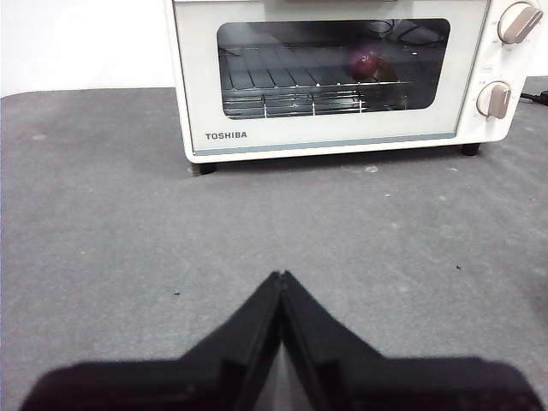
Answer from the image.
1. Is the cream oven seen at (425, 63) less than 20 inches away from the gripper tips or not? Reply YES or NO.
YES
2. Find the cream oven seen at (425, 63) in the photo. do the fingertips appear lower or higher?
lower
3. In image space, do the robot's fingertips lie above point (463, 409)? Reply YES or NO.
YES
